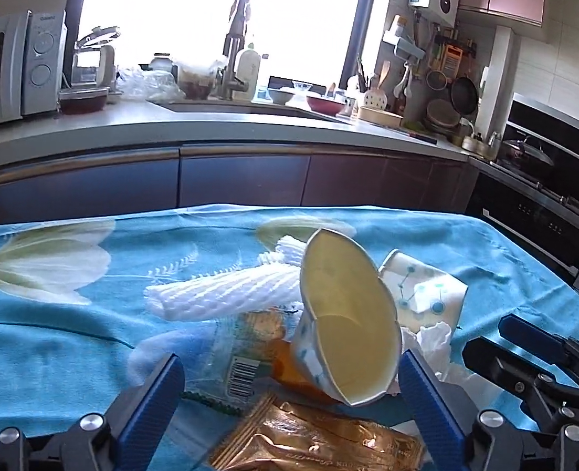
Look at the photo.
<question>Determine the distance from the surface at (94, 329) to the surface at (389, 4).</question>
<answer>6.1 feet</answer>
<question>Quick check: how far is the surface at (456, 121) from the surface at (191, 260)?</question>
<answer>6.5 feet</answer>
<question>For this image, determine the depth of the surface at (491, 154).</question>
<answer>5.3 feet</answer>
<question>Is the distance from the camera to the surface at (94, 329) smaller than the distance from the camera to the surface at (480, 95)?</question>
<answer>Yes</answer>
